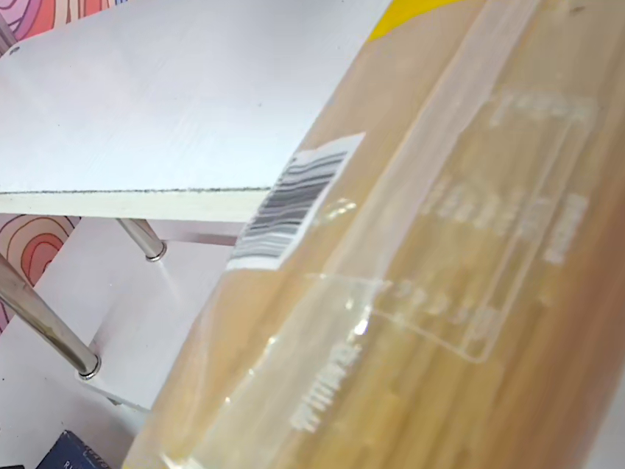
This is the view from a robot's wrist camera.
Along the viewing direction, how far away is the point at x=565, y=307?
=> 97mm.
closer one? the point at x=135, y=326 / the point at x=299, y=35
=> The point at x=299, y=35.
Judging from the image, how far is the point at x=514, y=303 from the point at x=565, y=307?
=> 9mm.
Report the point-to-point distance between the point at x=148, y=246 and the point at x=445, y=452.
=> 547mm.
